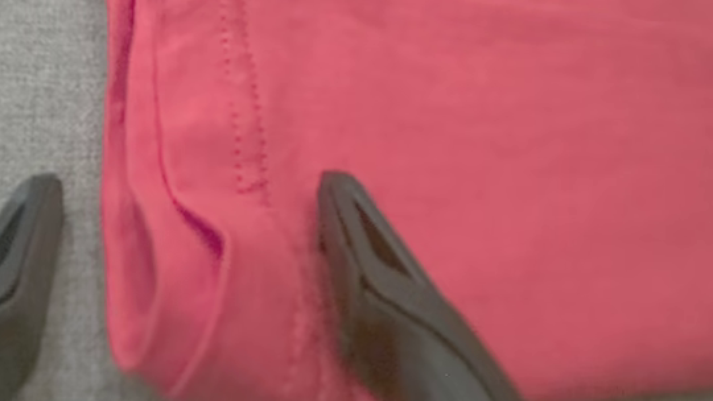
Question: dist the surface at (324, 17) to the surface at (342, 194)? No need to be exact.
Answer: Around 5 cm.

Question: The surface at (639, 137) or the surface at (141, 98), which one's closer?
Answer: The surface at (141, 98).

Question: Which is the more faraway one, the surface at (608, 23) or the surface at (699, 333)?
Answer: The surface at (608, 23).

